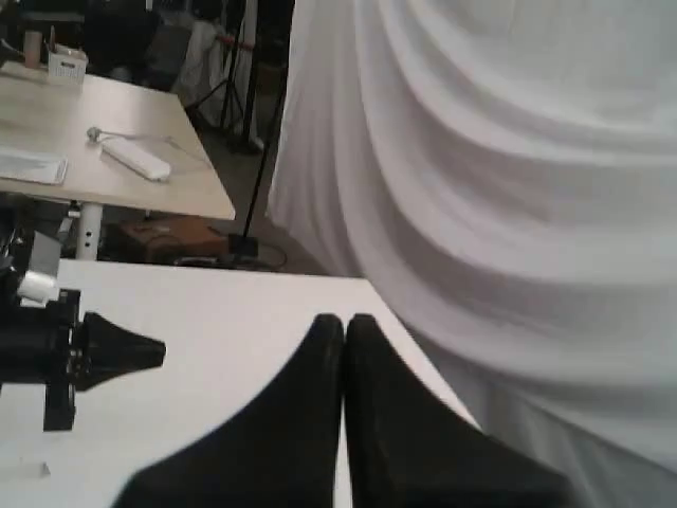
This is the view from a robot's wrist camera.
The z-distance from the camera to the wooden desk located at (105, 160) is 143 cm.
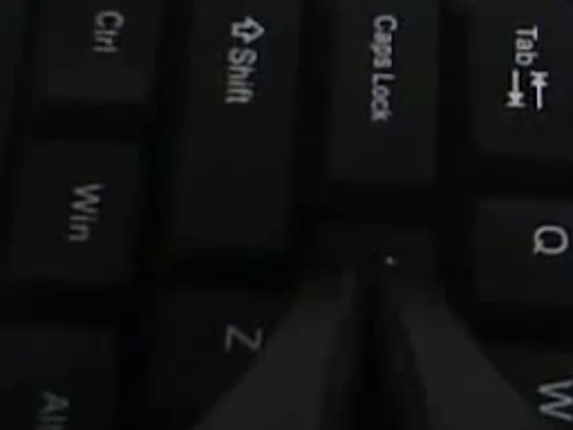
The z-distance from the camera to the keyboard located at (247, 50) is 15 cm.
